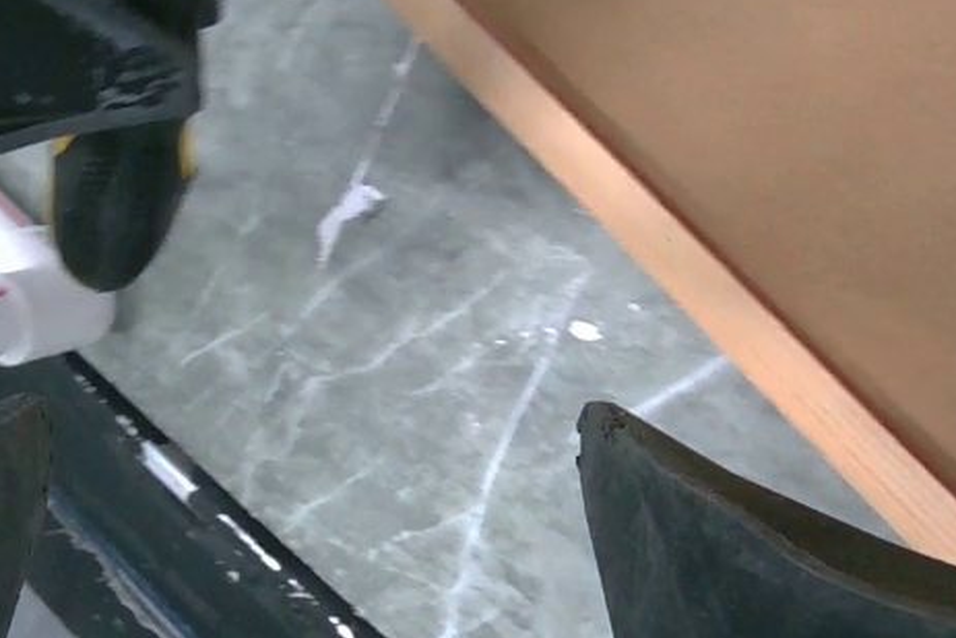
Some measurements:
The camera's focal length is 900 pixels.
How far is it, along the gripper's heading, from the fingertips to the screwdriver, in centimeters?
5.4
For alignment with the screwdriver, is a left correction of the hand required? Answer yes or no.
yes
